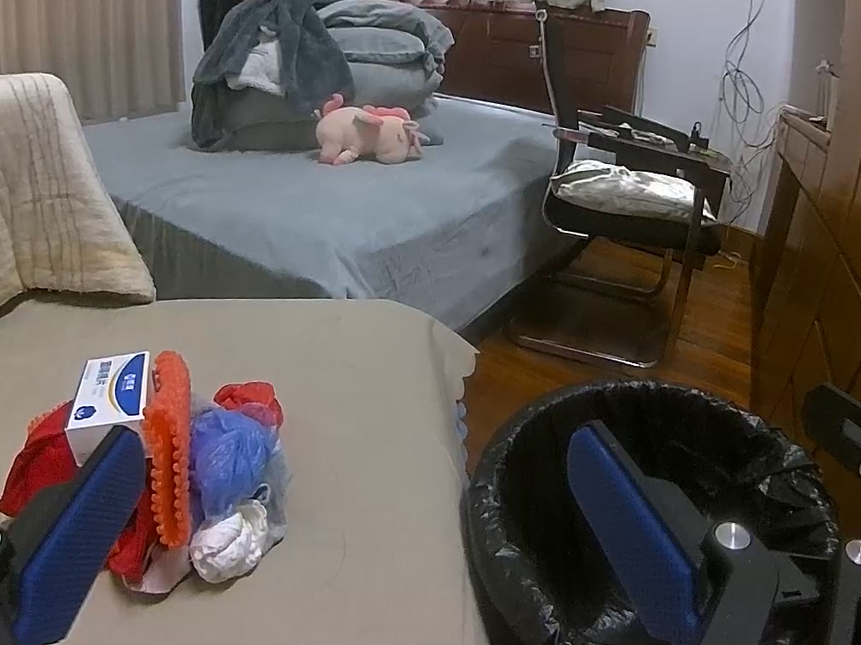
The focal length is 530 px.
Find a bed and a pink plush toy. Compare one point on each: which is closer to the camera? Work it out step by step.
Bed: at (339, 198), depth: about 112.3 cm
Pink plush toy: at (369, 134), depth: about 141.3 cm
Depths: 112.3 < 141.3
Answer: bed
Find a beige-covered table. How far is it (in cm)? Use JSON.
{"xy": [228, 636], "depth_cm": 26.5}
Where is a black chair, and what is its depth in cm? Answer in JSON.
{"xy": [632, 216], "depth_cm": 117.4}
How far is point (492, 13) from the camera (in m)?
2.43
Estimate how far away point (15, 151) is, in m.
0.52
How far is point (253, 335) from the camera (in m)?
0.57
